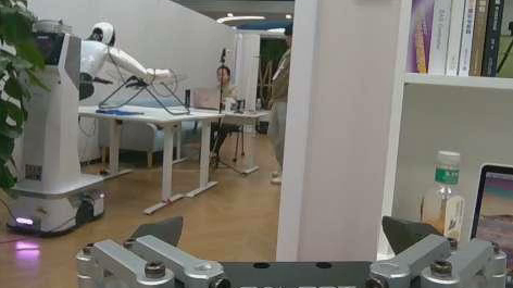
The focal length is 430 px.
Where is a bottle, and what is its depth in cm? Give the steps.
Pixel: (441, 202)
Opposite edges: (426, 192), (462, 196)
Apparent size = √((462 - 426)² + (196 - 192)²) = 36 px
True size ≈ 6.3 cm
Depth = focal length × true size / apparent size = 430 × 6.3 / 36 = 75.2 cm
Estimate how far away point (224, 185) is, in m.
4.331
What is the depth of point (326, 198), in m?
1.084
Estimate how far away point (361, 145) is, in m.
1.048
